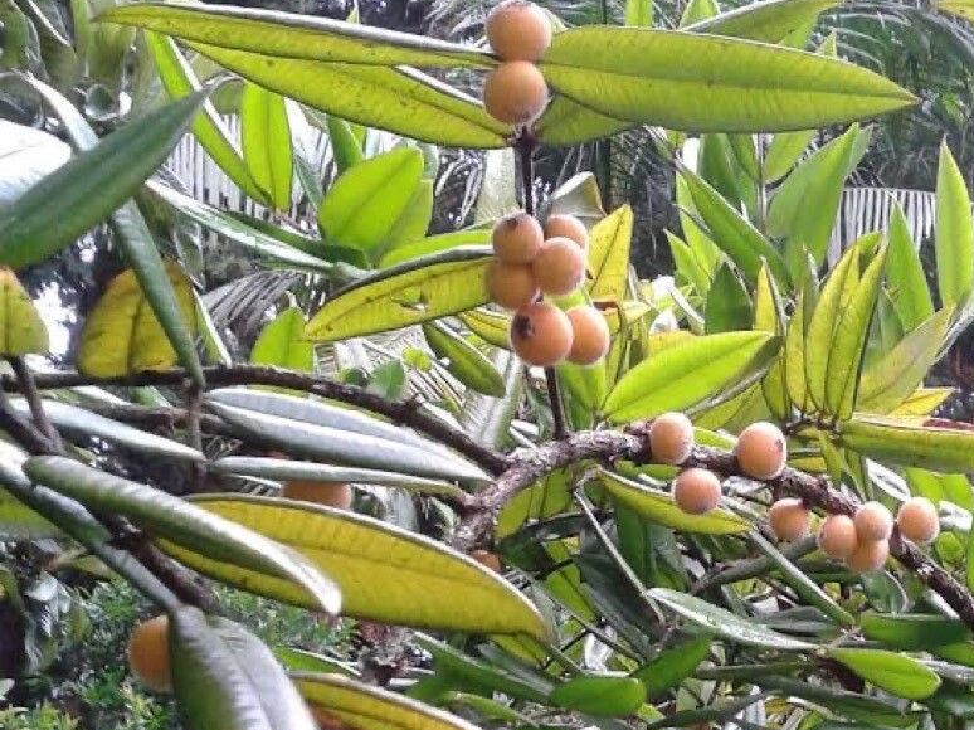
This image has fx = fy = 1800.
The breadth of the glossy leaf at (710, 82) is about 3.2 cm.
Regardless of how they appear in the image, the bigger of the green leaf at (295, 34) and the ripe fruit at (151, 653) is the green leaf.
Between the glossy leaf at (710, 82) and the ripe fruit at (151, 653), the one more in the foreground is the ripe fruit.
